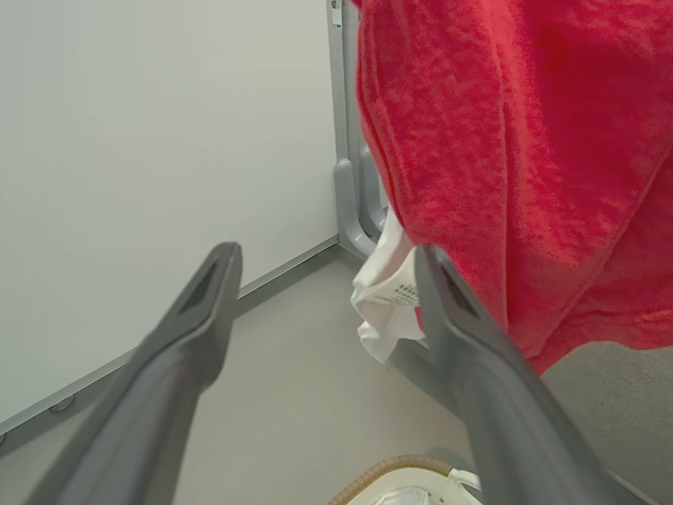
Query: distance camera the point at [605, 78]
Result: 14.6 centimeters
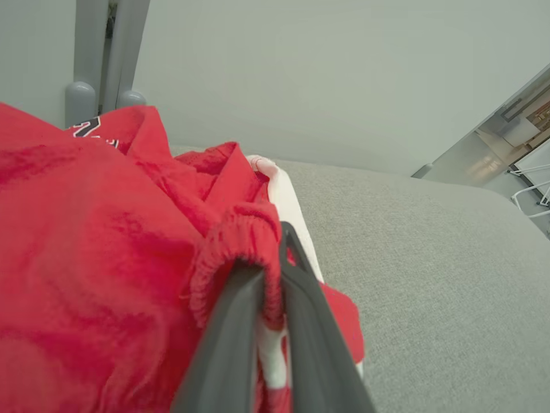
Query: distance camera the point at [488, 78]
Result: 70.3 centimeters
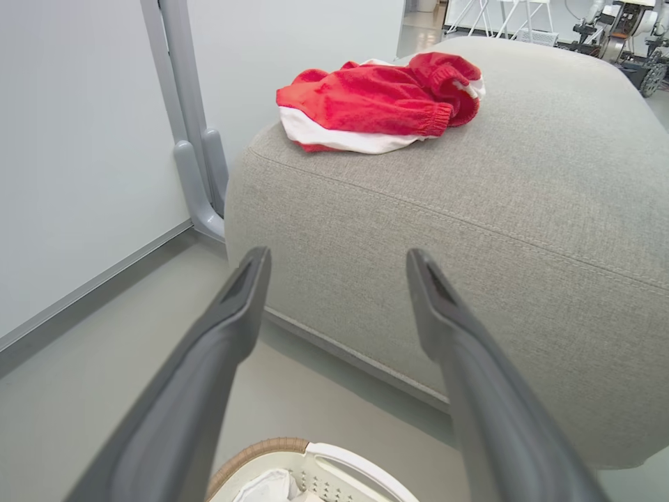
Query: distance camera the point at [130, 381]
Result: 50.9 centimeters
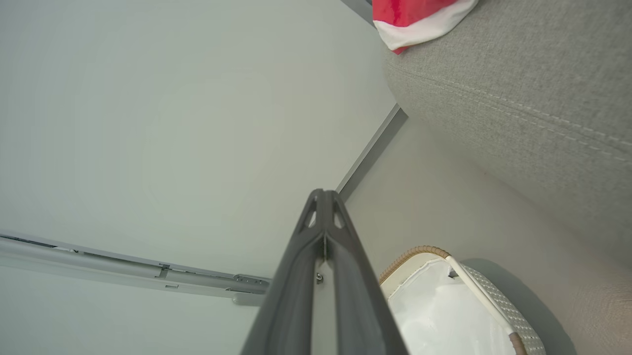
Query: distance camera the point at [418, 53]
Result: 28.3 centimeters
